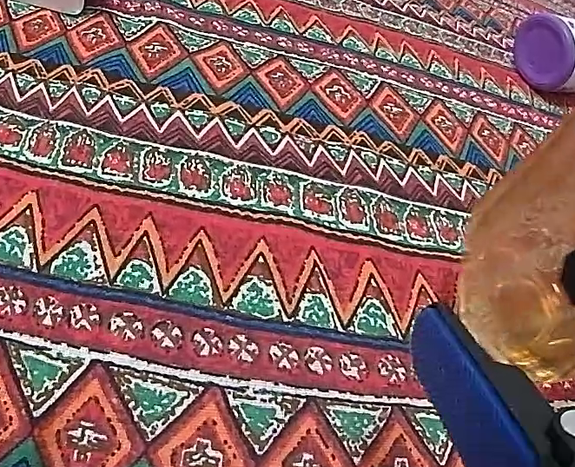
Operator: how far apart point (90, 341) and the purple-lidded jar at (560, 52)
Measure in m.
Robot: 0.39 m
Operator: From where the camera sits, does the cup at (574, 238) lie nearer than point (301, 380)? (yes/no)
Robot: yes
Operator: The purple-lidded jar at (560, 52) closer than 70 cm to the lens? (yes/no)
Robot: yes
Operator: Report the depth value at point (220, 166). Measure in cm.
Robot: 24 cm
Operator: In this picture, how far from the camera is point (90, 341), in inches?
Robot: 7 in
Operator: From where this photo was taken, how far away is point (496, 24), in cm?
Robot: 47 cm
